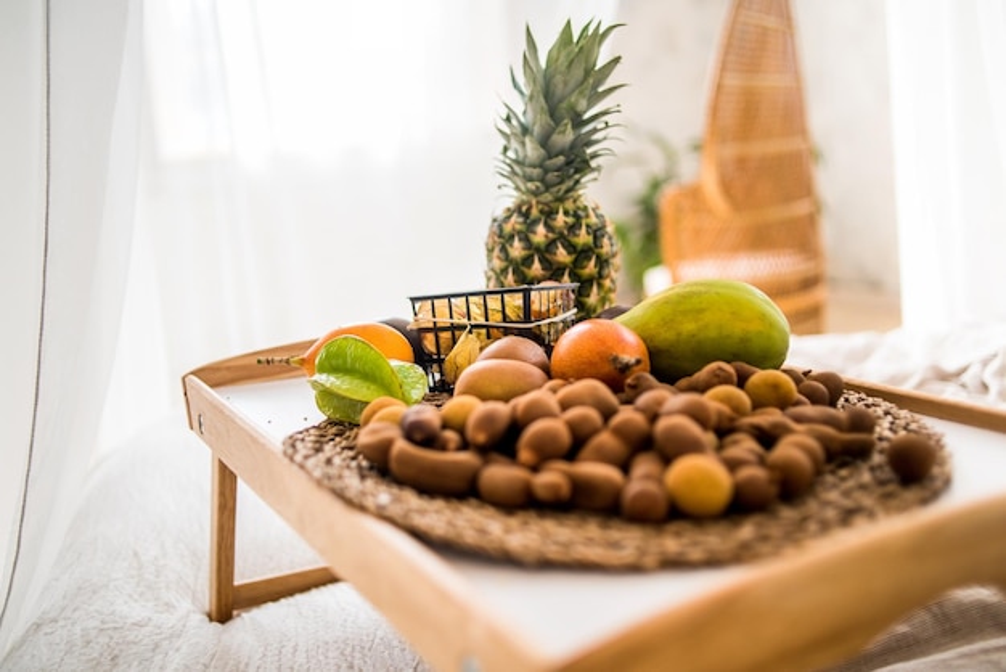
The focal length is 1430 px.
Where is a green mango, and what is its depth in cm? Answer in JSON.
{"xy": [709, 327], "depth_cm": 100.0}
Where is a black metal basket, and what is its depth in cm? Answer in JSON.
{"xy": [489, 319], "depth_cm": 112.0}
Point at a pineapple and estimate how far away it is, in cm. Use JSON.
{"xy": [556, 176], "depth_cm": 133.7}
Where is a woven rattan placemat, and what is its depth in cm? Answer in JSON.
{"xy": [611, 531], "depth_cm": 77.4}
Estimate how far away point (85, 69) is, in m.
1.193
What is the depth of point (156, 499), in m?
1.373
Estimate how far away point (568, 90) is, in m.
1.327
